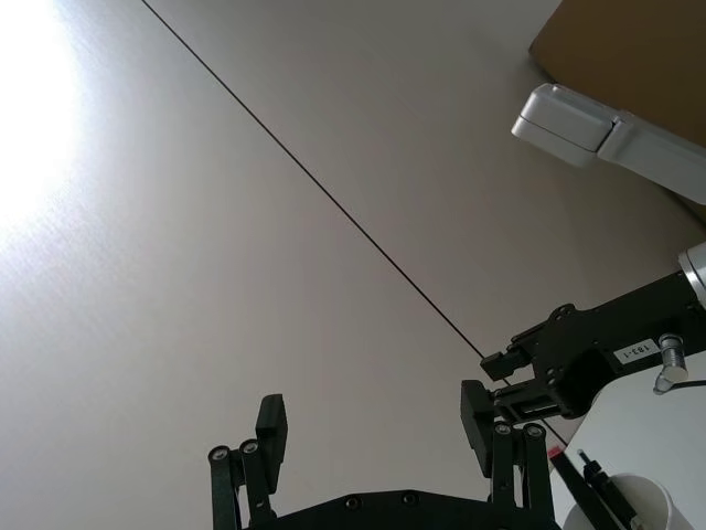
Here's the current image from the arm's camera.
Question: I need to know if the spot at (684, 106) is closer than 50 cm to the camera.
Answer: No

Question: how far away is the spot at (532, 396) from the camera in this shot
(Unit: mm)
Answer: Looks like 271 mm.

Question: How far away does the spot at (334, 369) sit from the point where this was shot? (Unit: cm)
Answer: Its depth is about 57.7 cm.

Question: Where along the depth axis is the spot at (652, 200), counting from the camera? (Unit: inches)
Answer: It's 32.8 in away.

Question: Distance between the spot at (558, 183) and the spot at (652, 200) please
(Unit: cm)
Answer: Just about 20.8 cm.

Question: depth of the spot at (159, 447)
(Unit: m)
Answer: 0.496 m.

